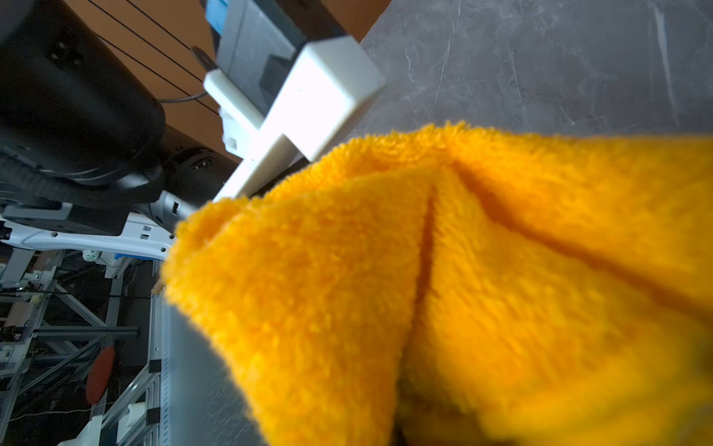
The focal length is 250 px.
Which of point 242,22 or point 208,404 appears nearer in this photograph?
point 242,22

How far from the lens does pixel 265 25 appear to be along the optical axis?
0.073 metres

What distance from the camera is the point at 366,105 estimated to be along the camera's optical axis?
0.268 ft

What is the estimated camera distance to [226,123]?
0.354ft

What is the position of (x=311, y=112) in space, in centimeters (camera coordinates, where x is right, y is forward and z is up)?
(-1.2, 7.7, 3.0)

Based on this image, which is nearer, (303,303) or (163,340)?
(303,303)

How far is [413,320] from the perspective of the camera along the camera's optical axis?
58mm

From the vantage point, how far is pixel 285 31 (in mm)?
72

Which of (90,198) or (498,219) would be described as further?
(90,198)

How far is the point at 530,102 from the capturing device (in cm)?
29.7

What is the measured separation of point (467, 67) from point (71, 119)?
0.423 meters

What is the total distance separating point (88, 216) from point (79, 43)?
111 millimetres

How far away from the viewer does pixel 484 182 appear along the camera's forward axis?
6.2cm

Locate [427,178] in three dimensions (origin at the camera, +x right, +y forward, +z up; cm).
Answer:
(1.9, 6.2, 0.9)

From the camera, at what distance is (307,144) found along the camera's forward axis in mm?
83

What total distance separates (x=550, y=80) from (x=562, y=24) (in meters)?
0.073

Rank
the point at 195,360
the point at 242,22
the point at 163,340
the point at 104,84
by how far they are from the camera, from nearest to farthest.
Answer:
the point at 242,22 < the point at 104,84 < the point at 195,360 < the point at 163,340

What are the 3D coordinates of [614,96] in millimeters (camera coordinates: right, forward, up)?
(268, 251, 114)

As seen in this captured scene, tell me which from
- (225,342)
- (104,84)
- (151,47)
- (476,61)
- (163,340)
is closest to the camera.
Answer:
(225,342)

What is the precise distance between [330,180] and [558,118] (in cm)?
32.5

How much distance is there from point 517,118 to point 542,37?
4.20 inches

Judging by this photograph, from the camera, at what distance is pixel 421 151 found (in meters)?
0.071
